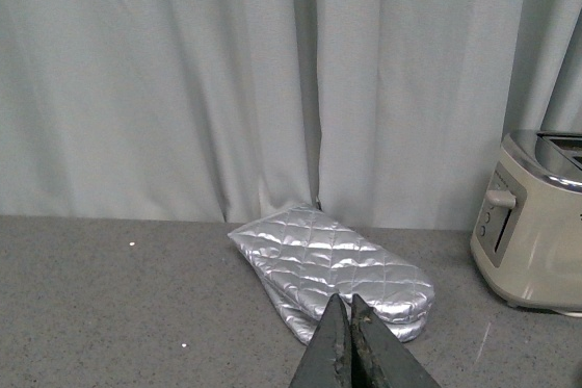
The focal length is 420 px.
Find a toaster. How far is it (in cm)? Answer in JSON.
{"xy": [551, 240], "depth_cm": 45.3}
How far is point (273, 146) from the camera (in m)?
0.597
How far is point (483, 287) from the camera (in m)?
0.560
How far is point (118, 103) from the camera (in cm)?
57.5
